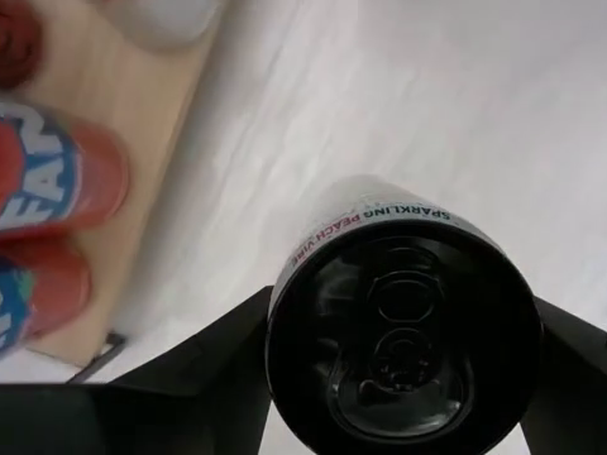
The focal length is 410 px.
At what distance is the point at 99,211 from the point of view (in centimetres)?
23.9

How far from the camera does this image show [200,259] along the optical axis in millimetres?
312

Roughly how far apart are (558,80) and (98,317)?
364mm

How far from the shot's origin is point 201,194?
309mm

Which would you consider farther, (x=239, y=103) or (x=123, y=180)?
(x=239, y=103)

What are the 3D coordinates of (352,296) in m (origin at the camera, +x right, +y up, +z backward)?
(0.010, -0.015, -0.086)

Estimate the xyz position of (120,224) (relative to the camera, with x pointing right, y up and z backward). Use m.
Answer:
(-0.112, 0.002, -0.263)

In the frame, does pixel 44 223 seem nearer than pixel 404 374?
No

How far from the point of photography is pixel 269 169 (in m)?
0.306

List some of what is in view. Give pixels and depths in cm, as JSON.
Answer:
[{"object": "slim cylindrical can", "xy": [401, 331], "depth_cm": 8.6}]

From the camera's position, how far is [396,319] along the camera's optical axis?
85 mm

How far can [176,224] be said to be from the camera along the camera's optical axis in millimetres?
311

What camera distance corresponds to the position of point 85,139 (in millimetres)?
222

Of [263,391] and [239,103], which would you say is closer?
[263,391]

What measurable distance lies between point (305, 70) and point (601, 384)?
282 mm

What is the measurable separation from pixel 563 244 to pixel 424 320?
11.10 inches

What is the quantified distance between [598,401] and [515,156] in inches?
11.00

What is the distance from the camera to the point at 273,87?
0.302 meters
